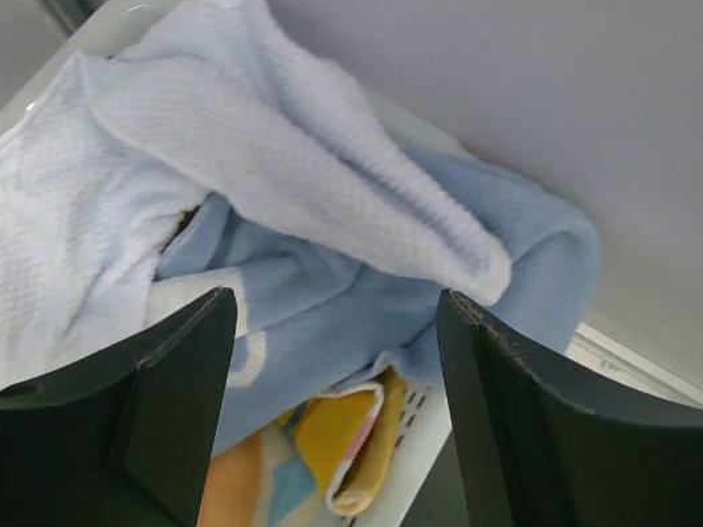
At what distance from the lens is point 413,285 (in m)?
0.273

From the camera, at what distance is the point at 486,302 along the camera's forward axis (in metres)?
0.211

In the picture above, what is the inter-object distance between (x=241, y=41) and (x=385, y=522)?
22.1cm

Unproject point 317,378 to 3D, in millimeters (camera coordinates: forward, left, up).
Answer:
(281, 19, -61)

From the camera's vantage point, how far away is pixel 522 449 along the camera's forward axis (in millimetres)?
85

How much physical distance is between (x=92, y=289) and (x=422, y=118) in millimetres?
196

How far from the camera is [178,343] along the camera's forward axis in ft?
0.326

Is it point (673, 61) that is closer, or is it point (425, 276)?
point (673, 61)

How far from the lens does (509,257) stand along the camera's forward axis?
21.4 cm

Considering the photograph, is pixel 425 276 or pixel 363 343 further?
pixel 363 343

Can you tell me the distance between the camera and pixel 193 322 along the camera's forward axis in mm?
113

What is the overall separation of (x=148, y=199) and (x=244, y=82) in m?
0.093

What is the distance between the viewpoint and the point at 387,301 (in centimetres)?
28.2

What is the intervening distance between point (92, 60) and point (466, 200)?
205 millimetres

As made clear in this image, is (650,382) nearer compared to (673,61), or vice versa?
(673,61)

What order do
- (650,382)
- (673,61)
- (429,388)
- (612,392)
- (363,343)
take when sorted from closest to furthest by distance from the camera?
(612,392)
(673,61)
(429,388)
(363,343)
(650,382)

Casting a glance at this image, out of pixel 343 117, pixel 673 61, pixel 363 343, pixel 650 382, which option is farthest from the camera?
pixel 650 382

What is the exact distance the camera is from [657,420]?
2.59 inches

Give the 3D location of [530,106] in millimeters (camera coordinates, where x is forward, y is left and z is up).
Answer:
(221, -77, 67)

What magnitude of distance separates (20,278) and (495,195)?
0.772ft

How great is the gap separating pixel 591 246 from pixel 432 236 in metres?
0.093

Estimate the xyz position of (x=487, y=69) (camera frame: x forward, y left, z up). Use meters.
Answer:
(0.214, -0.057, 0.081)

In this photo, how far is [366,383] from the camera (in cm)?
27.7
